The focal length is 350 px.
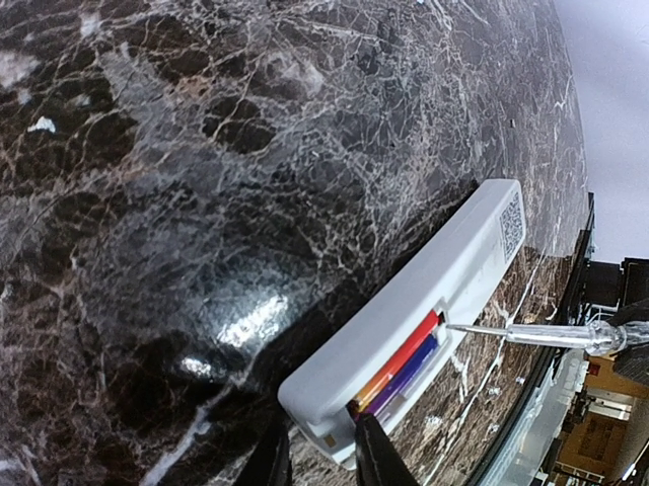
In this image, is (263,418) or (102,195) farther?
(263,418)

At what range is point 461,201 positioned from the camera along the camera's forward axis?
156mm

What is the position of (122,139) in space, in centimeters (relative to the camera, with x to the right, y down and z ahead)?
(-4.2, -2.3, 6.6)

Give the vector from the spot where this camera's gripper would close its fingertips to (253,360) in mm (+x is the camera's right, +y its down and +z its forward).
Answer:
(-20, -22, 0)

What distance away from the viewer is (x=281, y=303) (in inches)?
3.80

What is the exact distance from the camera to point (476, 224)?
5.14 inches

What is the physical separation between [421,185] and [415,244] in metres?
0.024

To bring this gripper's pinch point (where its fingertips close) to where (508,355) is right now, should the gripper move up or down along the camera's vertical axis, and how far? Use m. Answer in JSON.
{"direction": "down", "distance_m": 0.032}

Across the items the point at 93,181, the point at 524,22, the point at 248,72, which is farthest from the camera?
the point at 524,22

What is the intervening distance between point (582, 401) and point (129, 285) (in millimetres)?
4190

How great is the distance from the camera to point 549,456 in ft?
1.886

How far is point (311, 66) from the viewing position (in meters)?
0.095

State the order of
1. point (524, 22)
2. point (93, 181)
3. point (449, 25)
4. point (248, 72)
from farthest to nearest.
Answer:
point (524, 22), point (449, 25), point (248, 72), point (93, 181)

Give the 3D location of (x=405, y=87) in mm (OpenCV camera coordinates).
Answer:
(35, -61, 123)

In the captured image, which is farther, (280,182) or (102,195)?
(280,182)

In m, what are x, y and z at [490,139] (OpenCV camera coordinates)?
(0.099, -0.059, 0.174)

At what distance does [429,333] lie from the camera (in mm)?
111

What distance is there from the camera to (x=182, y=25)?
0.229ft

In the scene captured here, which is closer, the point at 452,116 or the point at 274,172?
the point at 274,172

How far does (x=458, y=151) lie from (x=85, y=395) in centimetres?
16.8

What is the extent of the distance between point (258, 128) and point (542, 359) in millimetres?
387

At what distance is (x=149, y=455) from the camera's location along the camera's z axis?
0.074m

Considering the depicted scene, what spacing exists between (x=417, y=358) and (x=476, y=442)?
0.593ft

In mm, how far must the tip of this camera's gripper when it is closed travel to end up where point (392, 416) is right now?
25

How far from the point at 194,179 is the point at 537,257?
0.280m

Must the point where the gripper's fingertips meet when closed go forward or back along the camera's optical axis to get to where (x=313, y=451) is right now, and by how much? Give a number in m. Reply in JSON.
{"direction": "forward", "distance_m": 0.018}

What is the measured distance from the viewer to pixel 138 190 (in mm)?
70
